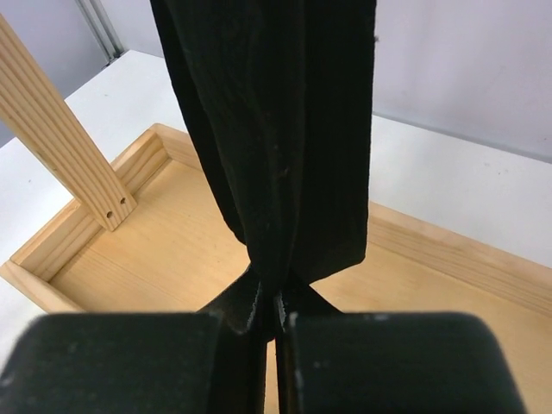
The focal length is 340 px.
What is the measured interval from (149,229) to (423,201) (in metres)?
0.32

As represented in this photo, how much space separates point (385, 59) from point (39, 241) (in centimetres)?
45.4

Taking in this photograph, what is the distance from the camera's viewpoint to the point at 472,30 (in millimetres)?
359

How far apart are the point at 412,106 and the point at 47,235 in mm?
471

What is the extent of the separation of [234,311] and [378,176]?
1.202ft

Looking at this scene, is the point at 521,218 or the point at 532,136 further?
the point at 532,136

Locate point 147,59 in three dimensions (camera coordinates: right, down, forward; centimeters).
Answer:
(-23.7, -27.7, 62.3)

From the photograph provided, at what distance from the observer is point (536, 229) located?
351mm

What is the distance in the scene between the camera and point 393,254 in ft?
1.13

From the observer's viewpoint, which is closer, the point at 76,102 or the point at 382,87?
the point at 382,87

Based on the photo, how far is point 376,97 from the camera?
0.48 meters

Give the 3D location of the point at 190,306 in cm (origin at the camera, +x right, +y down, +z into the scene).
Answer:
(-8.4, 9.9, 33.6)

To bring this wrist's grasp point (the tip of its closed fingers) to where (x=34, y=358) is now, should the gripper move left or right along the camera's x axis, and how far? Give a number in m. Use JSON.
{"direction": "left", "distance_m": 0.021}

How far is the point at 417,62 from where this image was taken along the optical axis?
413 millimetres

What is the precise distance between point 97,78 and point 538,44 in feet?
2.12

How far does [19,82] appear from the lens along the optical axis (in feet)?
0.84

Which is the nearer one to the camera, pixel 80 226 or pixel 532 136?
pixel 80 226

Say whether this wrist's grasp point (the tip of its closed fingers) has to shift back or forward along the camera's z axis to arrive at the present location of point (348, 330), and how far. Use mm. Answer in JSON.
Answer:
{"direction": "back", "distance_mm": 116}

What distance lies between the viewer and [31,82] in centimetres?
26.4

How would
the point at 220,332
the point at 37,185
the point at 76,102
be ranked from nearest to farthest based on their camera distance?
the point at 220,332 → the point at 37,185 → the point at 76,102

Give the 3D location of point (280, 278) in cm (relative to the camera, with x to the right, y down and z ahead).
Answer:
(0.2, 2.1, 10.1)

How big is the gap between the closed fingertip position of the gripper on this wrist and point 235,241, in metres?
0.23

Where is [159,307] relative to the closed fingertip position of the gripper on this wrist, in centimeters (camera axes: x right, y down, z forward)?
(-11.4, 8.0, 19.0)

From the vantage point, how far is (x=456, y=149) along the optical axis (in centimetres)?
42.6

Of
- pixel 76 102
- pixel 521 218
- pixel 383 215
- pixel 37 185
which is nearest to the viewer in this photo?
pixel 383 215

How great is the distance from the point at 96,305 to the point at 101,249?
67mm

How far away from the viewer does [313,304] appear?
85 mm
